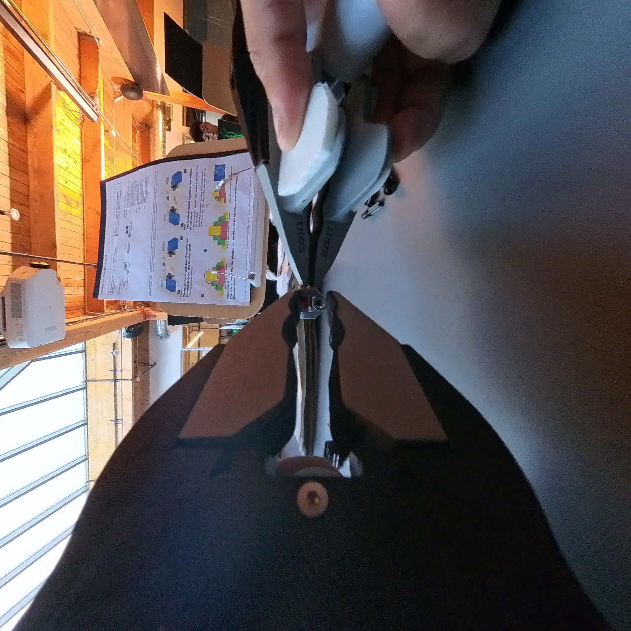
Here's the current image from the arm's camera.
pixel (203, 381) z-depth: 3 in
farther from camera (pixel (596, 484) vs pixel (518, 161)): Pixel (518, 161)
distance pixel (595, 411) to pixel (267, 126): 6 in
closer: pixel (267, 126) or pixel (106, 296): Pixel (267, 126)
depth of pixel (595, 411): 3 in
